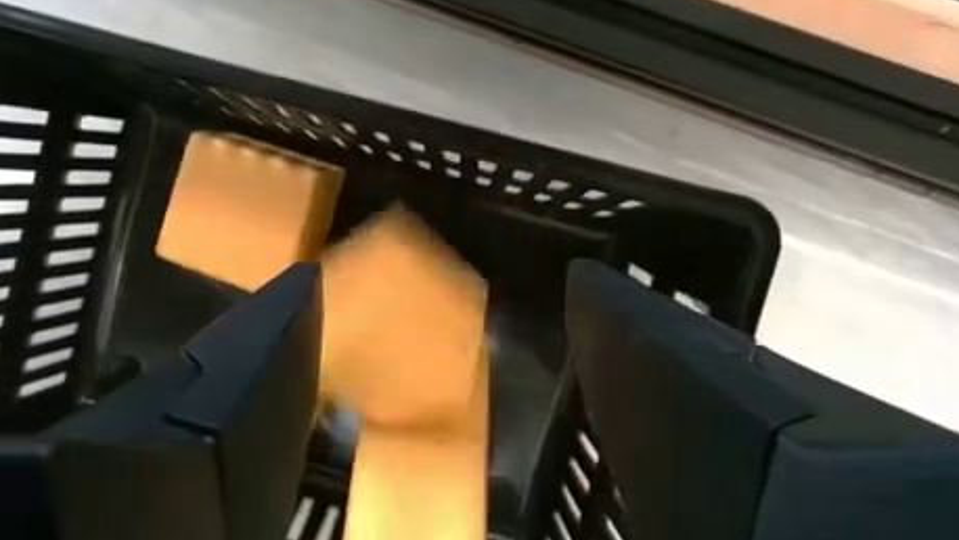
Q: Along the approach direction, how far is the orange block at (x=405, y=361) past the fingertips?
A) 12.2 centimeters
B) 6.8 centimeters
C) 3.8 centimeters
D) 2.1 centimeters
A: D) 2.1 centimeters
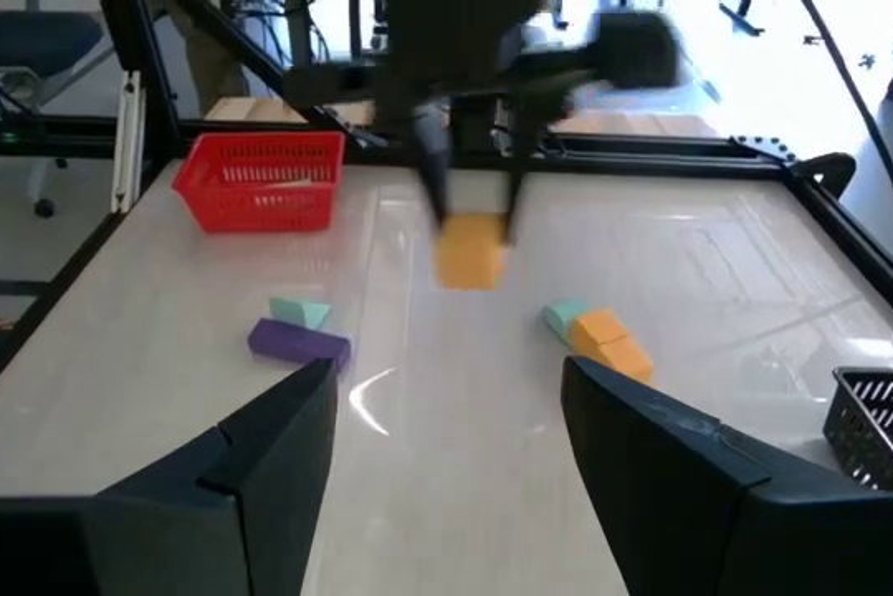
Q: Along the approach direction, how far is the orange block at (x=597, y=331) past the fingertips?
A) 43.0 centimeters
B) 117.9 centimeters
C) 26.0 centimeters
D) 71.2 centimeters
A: C) 26.0 centimeters
